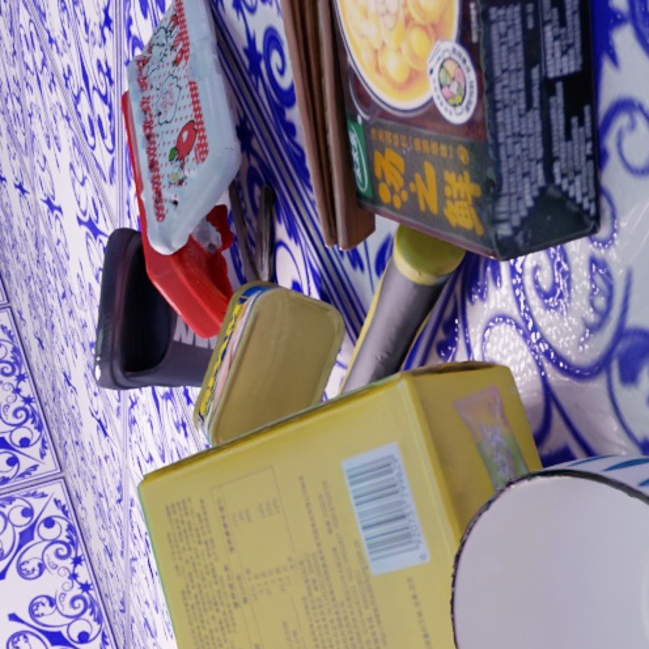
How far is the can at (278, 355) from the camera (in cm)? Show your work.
Endpoints: (267, 282), (209, 446)
Physical size ≈ 9.6 cm
Size in the image = √((267 − 209)² + (446 − 282)²) = 174 px
Focal length ≈ 1200 px
Depth = focal length × physical size ÷ size in the image = 1200 × 9.6 ÷ 174 = 66.2 cm
